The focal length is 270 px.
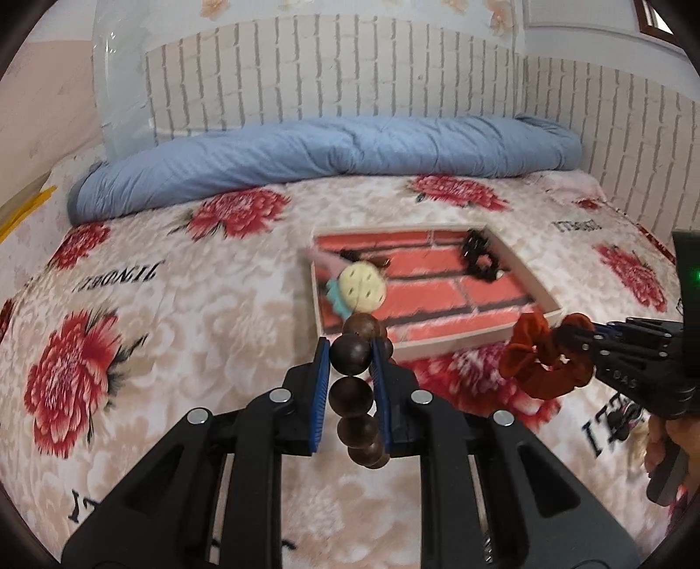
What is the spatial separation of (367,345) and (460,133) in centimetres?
91.4

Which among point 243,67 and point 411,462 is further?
point 243,67

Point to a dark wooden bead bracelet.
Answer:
[357, 394]

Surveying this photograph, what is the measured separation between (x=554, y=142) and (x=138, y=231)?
140.4 centimetres

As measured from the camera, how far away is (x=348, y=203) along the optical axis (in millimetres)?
591

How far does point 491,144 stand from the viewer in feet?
2.46

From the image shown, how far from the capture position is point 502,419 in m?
0.06

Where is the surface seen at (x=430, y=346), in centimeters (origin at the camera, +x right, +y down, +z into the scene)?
(8.2, 6.9, 26.2)

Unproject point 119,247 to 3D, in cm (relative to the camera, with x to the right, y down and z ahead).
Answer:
(-56.7, -7.8, 48.3)

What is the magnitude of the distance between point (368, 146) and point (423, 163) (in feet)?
0.56

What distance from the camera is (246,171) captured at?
2.135 feet

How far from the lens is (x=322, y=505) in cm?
16.1

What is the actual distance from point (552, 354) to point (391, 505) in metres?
0.19

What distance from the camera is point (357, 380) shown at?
115 millimetres

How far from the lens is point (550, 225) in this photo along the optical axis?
54.2cm

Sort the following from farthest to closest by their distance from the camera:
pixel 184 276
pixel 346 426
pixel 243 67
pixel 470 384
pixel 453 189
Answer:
pixel 243 67 → pixel 453 189 → pixel 184 276 → pixel 470 384 → pixel 346 426

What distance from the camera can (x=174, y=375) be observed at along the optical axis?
247 millimetres

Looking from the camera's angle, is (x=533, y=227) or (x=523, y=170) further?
(x=523, y=170)
